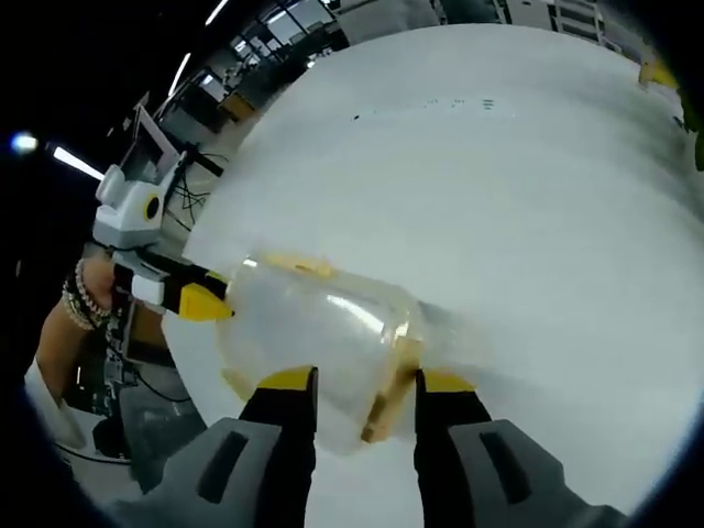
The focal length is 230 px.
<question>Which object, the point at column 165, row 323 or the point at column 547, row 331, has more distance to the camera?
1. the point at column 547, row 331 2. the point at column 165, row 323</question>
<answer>2</answer>
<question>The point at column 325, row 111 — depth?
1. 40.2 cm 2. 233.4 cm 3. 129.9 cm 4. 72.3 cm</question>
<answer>1</answer>
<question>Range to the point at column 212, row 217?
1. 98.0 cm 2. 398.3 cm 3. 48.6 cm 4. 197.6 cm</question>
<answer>3</answer>
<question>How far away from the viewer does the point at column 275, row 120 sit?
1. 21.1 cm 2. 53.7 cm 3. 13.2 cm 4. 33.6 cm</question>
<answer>2</answer>
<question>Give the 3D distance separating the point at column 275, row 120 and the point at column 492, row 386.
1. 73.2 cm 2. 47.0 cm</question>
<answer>1</answer>
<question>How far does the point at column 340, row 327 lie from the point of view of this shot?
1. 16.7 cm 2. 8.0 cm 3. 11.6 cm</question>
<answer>1</answer>
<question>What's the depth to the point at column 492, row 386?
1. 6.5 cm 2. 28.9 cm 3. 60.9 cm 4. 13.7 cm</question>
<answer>4</answer>
